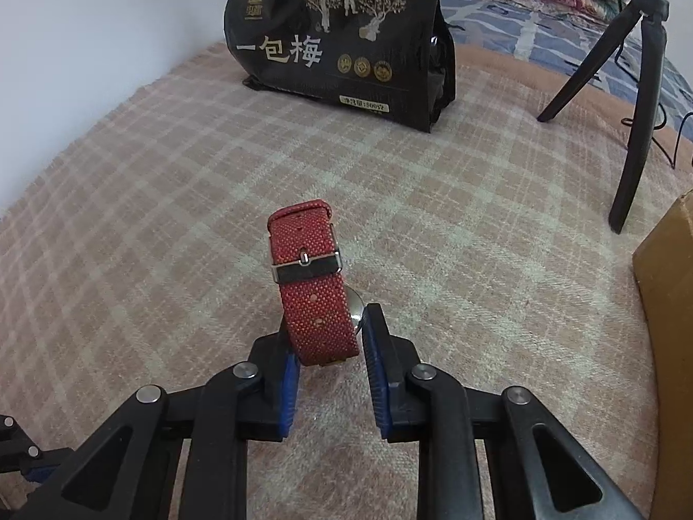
Input: Need to know how long the red woven-strap watch at (313, 286) is before moving on. Tell me briefly.
Output: Around 0.049 meters, longest side.
Input: Which is nearest the camera out of the blanket at (145, 204) and the red woven-strap watch at (313, 286)? Tell me briefly.
Output: I'd say the red woven-strap watch.
Input: At what distance from the camera does the black snack bag at (337, 38) appear? Tell me briefly.
Output: About 0.236 meters.
Input: Find the true width of the red woven-strap watch at (313, 286). Tell me briefly.
Output: roughly 0.018 meters
